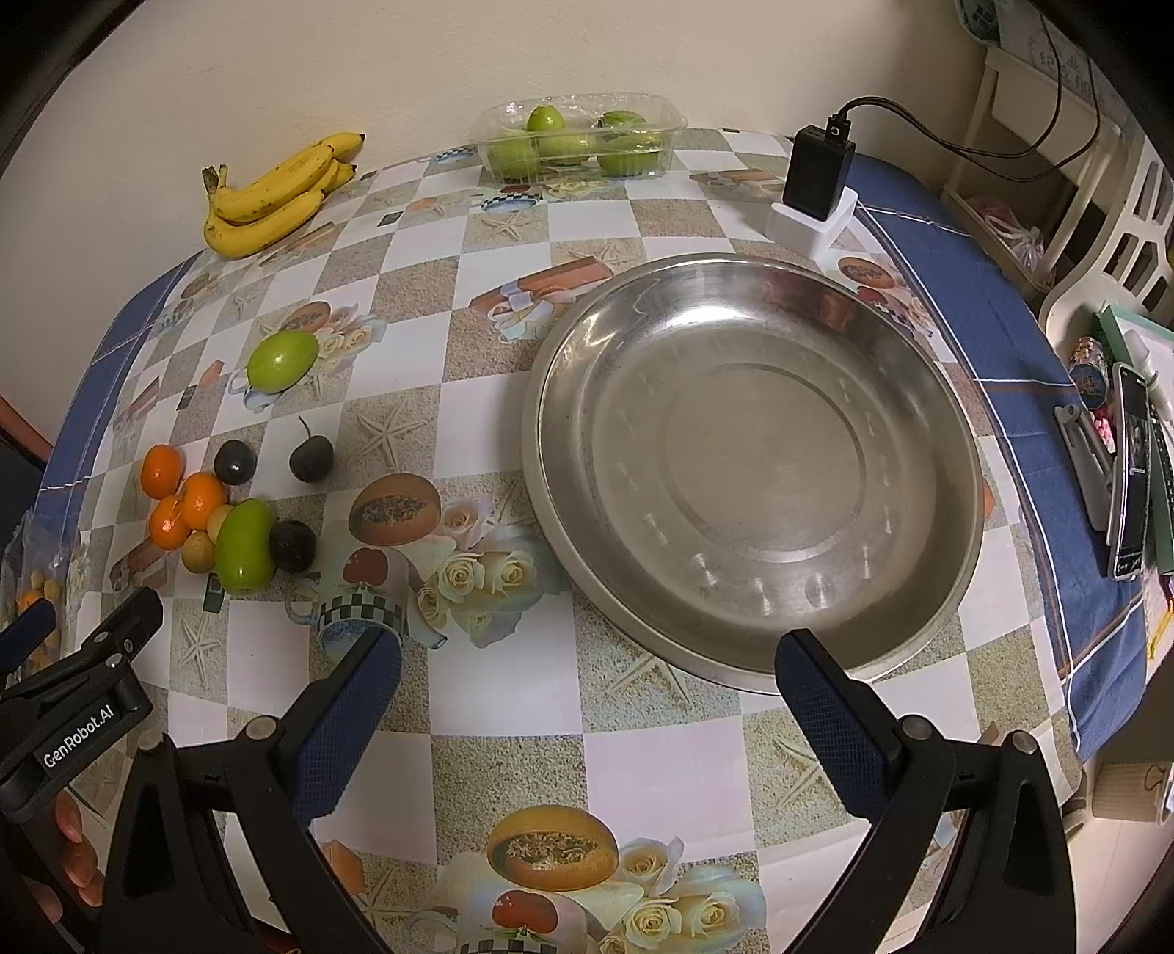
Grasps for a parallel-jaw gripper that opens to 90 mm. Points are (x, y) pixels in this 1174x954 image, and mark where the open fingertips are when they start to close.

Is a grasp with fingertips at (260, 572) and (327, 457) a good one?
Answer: No

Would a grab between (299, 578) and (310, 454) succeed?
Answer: No

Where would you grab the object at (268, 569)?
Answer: [[246, 622], [293, 495]]

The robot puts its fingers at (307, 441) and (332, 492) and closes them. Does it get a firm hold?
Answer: Yes

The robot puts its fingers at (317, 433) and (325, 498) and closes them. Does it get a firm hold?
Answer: Yes

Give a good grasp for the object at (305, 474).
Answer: [[288, 487], [350, 443]]

